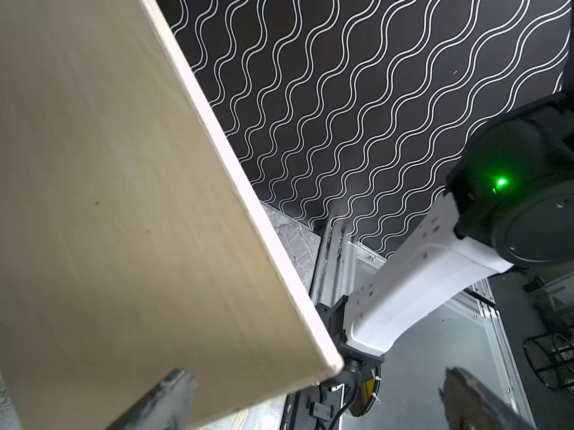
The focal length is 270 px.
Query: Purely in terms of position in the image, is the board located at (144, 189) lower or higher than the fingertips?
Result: higher
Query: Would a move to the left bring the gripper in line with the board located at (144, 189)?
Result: yes
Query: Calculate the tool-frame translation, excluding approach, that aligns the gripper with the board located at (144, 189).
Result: 8.9cm to the left, 4.3cm up
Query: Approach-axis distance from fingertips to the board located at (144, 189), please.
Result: approximately 7.0cm
